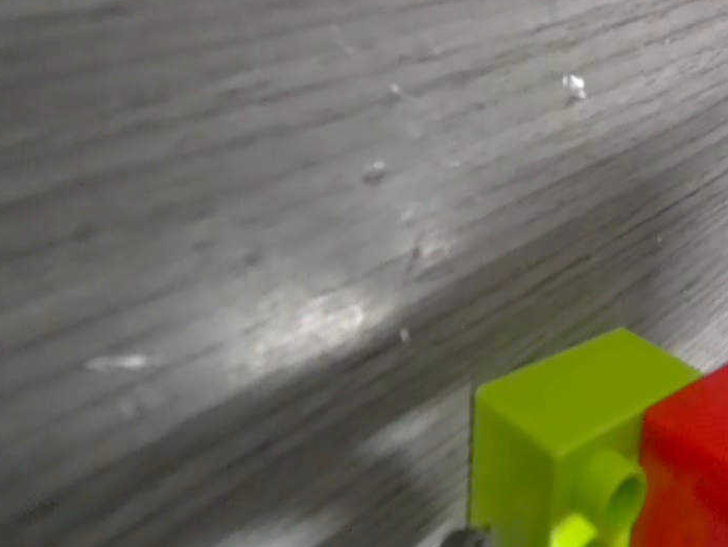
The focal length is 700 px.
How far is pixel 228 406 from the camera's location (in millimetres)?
89

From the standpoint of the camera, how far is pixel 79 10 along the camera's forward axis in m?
0.07

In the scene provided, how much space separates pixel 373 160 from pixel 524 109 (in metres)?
0.02

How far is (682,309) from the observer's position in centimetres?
12.4

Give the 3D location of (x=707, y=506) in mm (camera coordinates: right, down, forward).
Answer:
(43, 29, 85)

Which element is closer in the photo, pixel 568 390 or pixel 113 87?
pixel 113 87

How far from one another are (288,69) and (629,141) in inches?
2.10

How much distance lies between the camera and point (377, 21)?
80mm

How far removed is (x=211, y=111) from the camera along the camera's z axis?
7.7cm

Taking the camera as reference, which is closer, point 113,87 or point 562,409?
point 113,87

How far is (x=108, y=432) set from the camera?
0.275 ft

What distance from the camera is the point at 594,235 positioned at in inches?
4.20

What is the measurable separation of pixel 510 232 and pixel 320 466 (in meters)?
0.04

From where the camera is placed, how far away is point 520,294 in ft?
0.34

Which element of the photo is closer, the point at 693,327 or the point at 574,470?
the point at 574,470

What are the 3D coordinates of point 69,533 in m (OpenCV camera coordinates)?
(-0.026, 0.023, 0.086)

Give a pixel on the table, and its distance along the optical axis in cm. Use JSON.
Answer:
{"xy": [155, 6], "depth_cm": 7.1}
